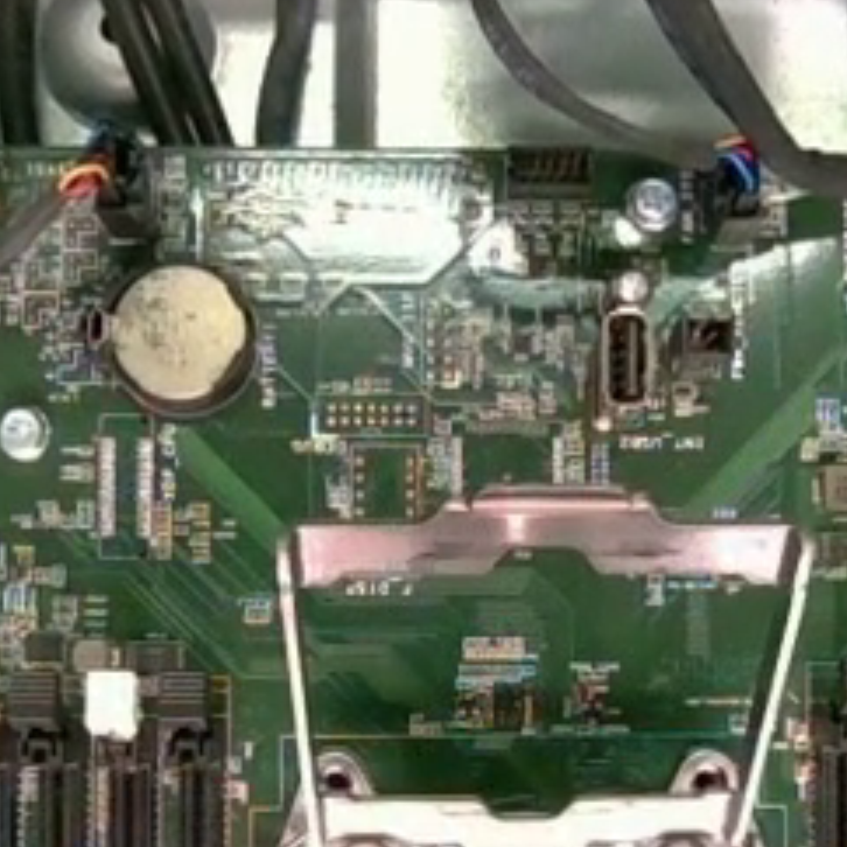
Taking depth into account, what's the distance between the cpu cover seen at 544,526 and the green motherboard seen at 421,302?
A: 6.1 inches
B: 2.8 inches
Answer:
B
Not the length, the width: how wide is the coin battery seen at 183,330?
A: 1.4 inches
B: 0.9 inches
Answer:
B
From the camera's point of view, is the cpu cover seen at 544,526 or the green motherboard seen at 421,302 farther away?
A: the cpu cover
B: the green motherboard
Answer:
B
